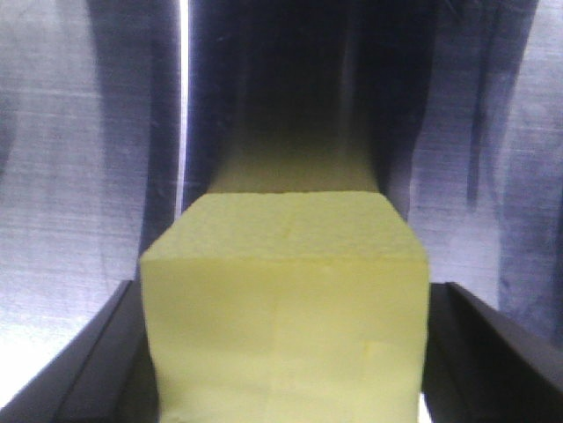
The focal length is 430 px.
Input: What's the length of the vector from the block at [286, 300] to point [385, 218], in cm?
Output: Looks like 3.4cm.
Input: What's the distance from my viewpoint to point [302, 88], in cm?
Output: About 13.0cm.
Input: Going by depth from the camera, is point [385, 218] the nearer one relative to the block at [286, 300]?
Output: no
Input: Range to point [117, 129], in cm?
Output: Somewhere near 13.8cm.
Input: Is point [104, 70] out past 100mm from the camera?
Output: yes
